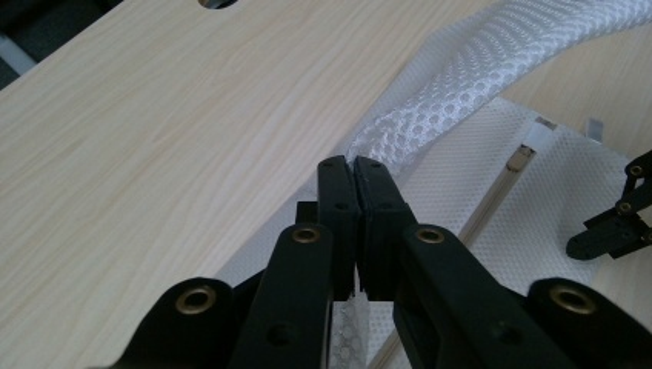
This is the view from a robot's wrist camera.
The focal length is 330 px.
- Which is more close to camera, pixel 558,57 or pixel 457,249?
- Pixel 457,249
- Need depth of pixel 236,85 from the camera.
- Roughly 12.1 in
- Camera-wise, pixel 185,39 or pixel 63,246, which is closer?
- Pixel 63,246
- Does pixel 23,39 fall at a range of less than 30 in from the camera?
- No
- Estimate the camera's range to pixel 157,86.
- Roughly 12.2 in
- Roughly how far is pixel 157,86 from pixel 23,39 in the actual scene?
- Roughly 57.1 in
